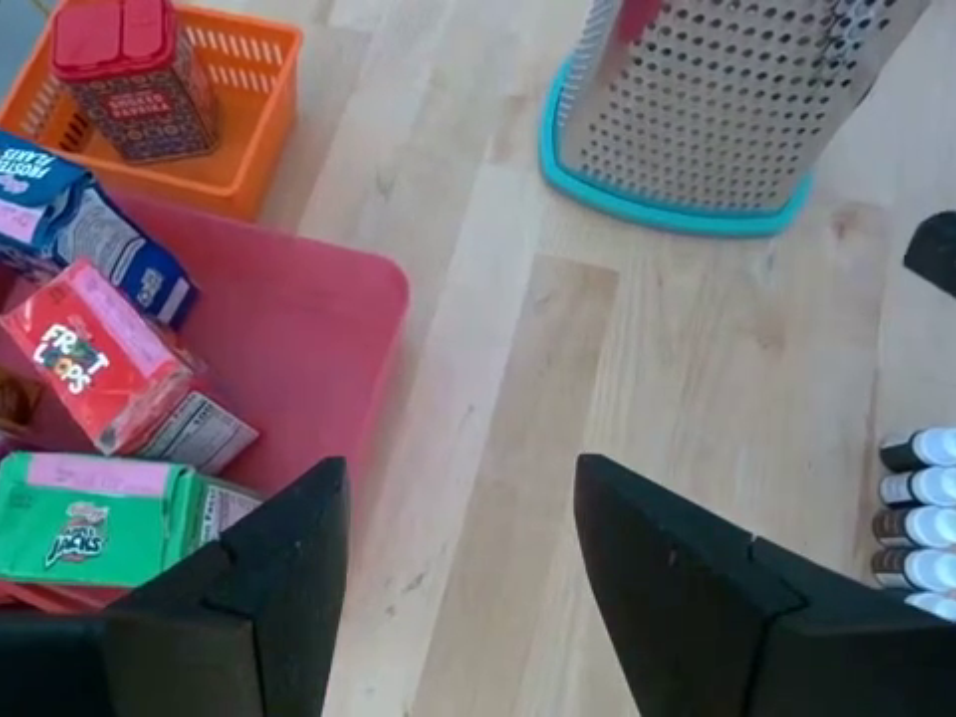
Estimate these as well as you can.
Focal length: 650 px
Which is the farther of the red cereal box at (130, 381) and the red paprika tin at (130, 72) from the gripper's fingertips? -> the red paprika tin
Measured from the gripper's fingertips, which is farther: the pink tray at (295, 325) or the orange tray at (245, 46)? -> the orange tray
